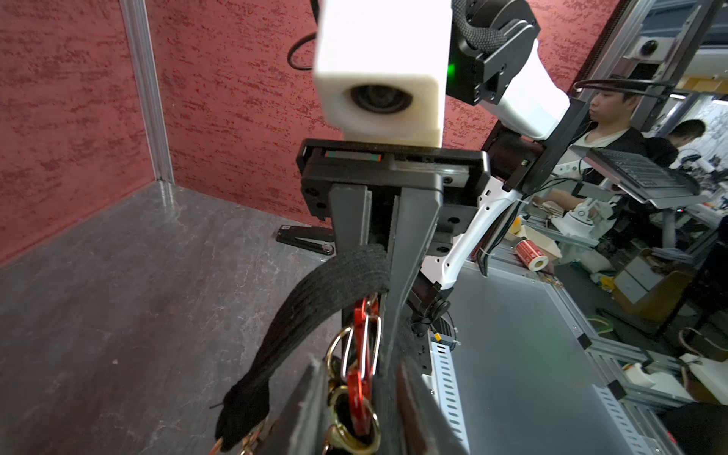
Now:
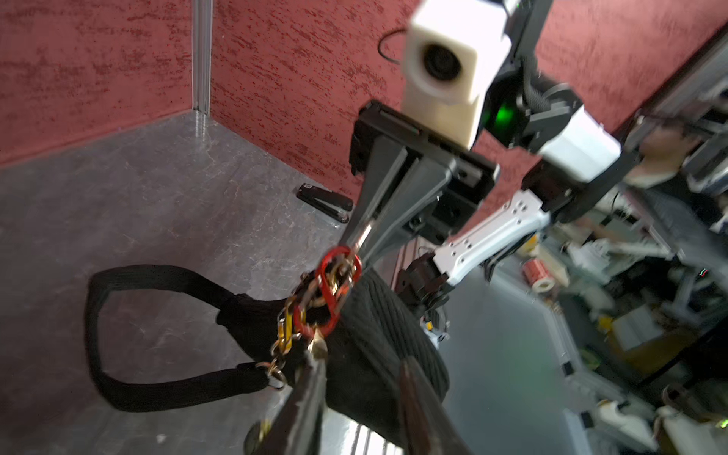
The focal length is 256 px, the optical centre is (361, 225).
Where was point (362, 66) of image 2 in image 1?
[314, 101]
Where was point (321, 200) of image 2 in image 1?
[302, 237]
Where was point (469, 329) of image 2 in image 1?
[478, 328]
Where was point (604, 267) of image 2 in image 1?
[590, 230]
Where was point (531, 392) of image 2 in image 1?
[555, 376]
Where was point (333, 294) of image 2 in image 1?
moved
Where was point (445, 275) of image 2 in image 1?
[437, 284]
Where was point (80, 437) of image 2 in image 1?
out of view
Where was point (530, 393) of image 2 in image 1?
[554, 377]
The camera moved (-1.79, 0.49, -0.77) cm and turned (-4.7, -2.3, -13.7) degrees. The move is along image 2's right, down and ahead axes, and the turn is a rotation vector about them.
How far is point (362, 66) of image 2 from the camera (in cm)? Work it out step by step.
In image 1: (314, 101)
Lens distortion: small, but non-square pixels can throw off triangulation
Depth ≈ 63.7 cm
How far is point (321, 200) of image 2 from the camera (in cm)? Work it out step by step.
In image 1: (302, 237)
Lens distortion: small
Corrected for the turn = (302, 237) rotated by (4.7, 2.3, 13.7) degrees = (314, 203)
Shift in x = 314 - 321 = -7 px, too small to triangulate
Depth ≈ 68.2 cm
